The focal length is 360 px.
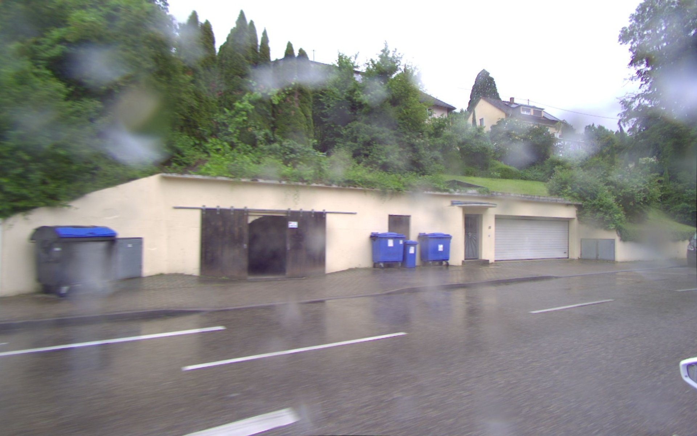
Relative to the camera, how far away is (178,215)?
1143cm

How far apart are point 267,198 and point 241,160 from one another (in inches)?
77.8

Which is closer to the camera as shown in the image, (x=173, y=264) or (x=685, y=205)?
(x=173, y=264)

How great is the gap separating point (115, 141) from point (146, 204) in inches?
87.4

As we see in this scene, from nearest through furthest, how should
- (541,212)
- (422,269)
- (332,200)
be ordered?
(332,200)
(422,269)
(541,212)

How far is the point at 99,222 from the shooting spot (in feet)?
27.4

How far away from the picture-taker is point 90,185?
938 cm

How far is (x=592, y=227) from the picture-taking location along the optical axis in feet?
64.0

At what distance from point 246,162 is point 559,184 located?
17338 mm

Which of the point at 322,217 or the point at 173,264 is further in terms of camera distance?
the point at 322,217

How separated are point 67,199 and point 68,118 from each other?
187 centimetres

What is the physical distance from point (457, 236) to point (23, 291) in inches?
551

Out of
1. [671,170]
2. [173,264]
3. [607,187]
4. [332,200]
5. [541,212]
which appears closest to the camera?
[173,264]

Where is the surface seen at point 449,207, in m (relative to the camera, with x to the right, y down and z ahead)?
(4.26, -0.55, 15.54)

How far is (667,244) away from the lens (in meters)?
21.8

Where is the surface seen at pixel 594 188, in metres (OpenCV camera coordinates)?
(13.56, -1.75, 19.96)

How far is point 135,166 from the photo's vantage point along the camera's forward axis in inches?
410

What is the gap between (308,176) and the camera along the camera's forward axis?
42.8 ft

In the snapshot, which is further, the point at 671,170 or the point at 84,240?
the point at 671,170

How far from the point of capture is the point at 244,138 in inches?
577

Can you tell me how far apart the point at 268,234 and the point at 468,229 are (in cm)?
1188

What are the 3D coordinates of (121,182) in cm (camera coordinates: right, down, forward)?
(-642, -102, 999)

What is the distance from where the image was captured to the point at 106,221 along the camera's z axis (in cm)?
957
